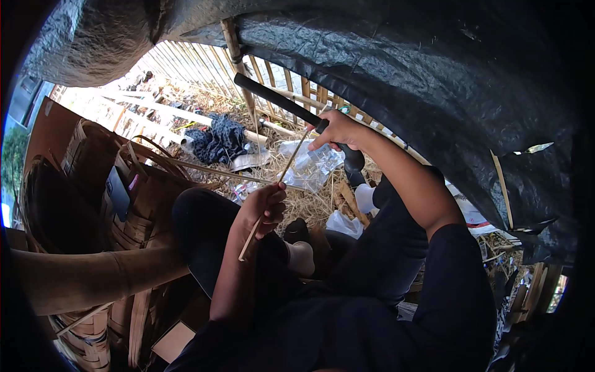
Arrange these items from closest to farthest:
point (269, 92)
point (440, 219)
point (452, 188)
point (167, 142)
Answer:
1. point (440, 219)
2. point (269, 92)
3. point (452, 188)
4. point (167, 142)

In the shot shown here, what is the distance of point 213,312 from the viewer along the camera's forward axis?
1.001 feet

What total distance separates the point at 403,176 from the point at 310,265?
1.527ft

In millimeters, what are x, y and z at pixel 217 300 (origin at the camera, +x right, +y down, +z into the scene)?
(-160, 253, 313)

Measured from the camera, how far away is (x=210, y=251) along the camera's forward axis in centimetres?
40.9

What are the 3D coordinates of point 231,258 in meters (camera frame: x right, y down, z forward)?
(-0.119, 0.152, 0.324)

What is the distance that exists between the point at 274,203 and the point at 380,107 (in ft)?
1.805

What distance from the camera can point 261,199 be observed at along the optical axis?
0.347m

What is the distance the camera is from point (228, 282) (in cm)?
31.6

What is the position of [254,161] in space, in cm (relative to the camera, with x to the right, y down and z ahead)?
(-27.3, -11.6, 130.7)

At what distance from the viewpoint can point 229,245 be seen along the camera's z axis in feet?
1.078

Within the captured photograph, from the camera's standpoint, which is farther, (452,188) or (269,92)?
(452,188)

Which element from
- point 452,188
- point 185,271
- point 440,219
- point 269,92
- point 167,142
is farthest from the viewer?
point 167,142

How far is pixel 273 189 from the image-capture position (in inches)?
14.91

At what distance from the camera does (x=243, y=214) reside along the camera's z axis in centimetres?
33.3

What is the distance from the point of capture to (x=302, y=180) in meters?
1.149

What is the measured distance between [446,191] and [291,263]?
0.469 m

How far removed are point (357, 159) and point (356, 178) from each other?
481mm

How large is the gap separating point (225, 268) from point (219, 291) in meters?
0.059

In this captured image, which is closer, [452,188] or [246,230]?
[246,230]

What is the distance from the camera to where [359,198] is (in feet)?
2.655

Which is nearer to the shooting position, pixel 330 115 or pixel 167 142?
pixel 330 115

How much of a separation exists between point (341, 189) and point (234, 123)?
2.794 feet
